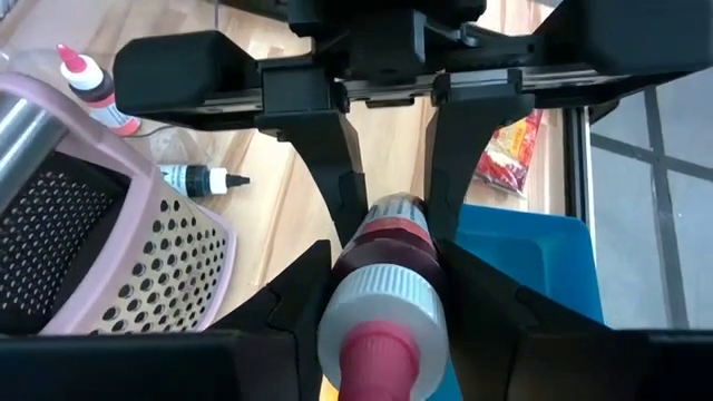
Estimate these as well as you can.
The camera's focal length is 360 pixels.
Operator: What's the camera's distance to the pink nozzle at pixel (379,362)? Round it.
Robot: around 6 centimeters
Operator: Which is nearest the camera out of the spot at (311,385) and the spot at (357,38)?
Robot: the spot at (311,385)
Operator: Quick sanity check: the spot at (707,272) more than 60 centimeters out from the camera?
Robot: yes
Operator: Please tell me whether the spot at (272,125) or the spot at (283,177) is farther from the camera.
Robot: the spot at (283,177)
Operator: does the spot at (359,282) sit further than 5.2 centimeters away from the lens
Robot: yes
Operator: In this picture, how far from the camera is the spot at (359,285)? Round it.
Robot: around 7 centimeters
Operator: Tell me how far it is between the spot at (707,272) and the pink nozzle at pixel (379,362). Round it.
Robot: around 209 centimeters
